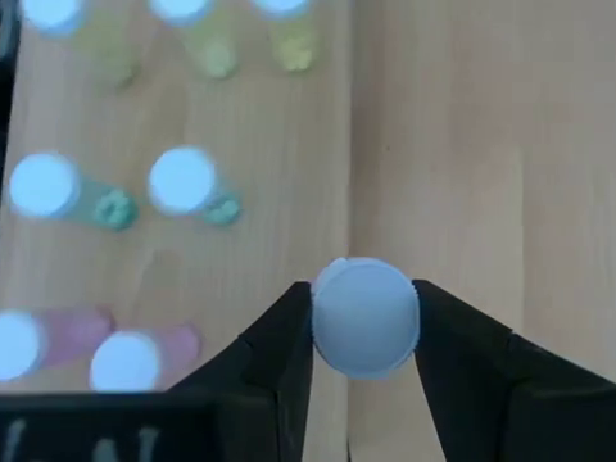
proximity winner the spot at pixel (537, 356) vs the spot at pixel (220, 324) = the spot at pixel (537, 356)
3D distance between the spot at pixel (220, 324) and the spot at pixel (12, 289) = 12 centimetres
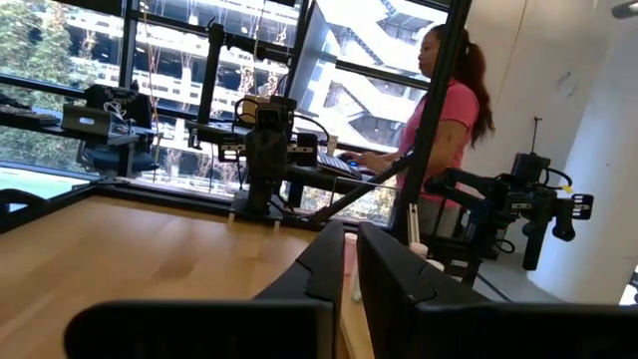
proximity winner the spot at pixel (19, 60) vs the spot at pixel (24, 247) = the spot at pixel (24, 247)
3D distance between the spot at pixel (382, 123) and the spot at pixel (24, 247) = 261 centimetres
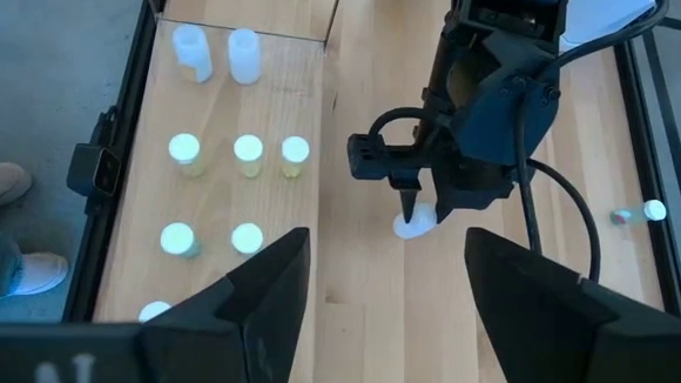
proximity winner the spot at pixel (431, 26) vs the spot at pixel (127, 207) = the spot at pixel (127, 207)
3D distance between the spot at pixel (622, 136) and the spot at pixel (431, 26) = 35 centimetres
